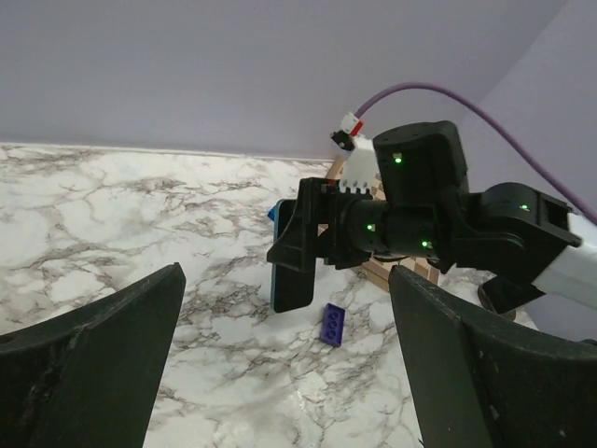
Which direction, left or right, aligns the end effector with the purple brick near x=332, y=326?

Right.

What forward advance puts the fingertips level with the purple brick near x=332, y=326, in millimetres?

164 mm.

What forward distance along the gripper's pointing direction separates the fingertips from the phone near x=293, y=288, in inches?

6.2 in.

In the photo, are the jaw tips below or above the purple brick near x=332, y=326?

Above.

